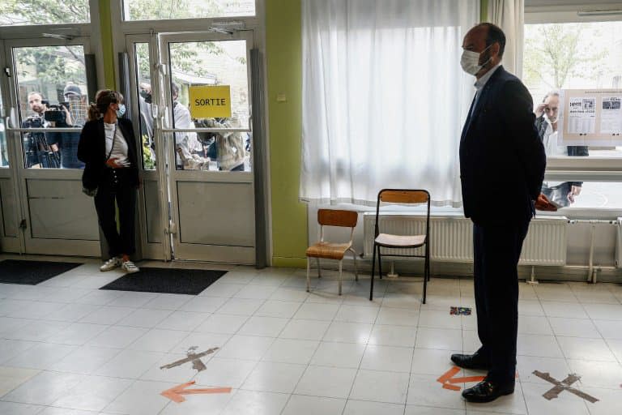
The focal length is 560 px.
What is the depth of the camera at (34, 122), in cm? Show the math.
Edges: (22, 122), (43, 122)
Actual size ≈ 21.1 cm
Size in pixels = 43 − 22 = 21 px
Depth = focal length × actual size / size in pixels = 560 × 21.1 / 21 = 562.7 cm
